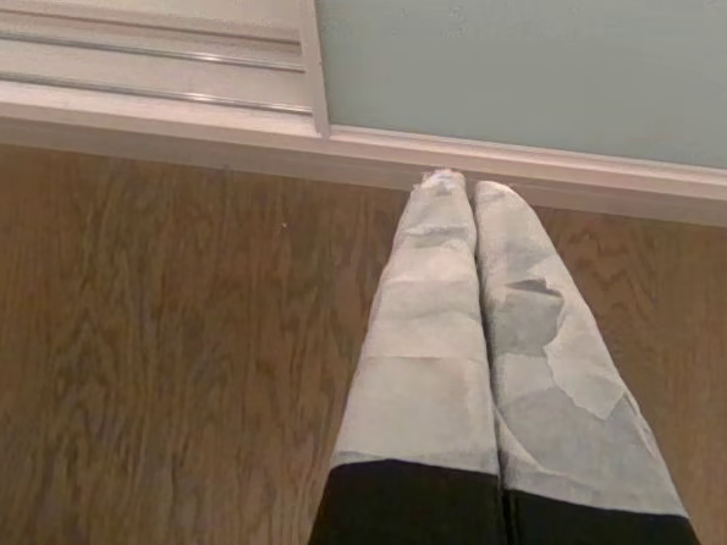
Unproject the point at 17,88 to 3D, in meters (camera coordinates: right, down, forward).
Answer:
(-0.293, -0.156, 0.672)

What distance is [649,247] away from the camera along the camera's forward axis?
70.1cm

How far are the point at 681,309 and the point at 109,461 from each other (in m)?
0.50

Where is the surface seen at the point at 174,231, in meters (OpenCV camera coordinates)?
(-0.167, -0.036, 0.704)

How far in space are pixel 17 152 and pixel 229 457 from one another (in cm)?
34.1

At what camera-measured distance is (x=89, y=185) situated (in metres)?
0.72

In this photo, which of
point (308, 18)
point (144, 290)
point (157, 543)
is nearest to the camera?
point (308, 18)

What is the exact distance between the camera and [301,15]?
0.50m

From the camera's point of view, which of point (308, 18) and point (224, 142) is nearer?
point (308, 18)

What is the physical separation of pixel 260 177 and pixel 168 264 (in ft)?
0.37

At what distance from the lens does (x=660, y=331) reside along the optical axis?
679 mm

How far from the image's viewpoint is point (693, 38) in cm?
47.6

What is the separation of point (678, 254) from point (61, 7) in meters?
0.59

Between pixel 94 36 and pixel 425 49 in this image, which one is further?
pixel 94 36

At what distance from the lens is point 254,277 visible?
0.69m

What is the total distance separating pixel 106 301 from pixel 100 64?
0.20 meters

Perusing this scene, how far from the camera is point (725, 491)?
642 mm

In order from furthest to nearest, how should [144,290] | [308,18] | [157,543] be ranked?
[144,290] > [157,543] > [308,18]

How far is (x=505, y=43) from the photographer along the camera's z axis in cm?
50.6

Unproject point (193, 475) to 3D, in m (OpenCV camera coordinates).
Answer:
(-0.136, 0.163, 0.643)

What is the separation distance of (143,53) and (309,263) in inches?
9.09

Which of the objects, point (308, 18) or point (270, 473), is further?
point (270, 473)

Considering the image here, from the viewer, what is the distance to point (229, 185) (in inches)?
28.21
